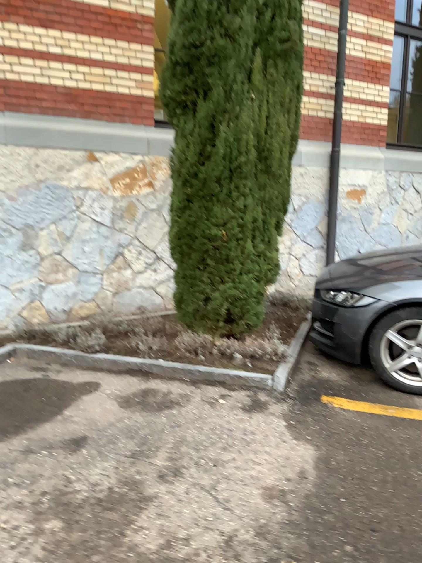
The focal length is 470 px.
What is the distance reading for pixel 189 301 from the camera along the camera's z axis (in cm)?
372

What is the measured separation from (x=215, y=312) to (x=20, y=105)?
2608mm

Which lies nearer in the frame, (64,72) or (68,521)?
(68,521)

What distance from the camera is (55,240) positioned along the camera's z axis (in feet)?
14.8

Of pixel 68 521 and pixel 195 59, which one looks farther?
pixel 195 59

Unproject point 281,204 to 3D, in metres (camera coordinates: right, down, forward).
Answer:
(0.57, -0.57, 3.75)

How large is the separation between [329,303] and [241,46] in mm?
1968

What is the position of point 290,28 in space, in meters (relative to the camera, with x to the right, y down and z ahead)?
(0.57, -1.77, 3.37)

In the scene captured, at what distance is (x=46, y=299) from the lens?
15.0 ft

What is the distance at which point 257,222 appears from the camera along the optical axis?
3562mm

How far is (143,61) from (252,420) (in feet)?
12.1

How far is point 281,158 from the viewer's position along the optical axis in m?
3.62

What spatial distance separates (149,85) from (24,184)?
64.2 inches

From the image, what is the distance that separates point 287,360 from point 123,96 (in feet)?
10.1

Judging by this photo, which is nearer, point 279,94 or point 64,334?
point 279,94

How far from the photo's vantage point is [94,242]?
4691 millimetres

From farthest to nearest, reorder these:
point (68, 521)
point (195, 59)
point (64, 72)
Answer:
point (64, 72) > point (195, 59) > point (68, 521)

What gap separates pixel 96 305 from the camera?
4758 mm

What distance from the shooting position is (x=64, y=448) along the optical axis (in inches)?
98.4

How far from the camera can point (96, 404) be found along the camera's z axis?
3.02 m

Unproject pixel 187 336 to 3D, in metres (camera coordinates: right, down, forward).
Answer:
(-0.19, 0.50, 3.81)

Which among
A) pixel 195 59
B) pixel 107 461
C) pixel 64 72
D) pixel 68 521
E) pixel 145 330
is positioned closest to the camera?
pixel 68 521

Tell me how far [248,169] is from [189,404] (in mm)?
1714
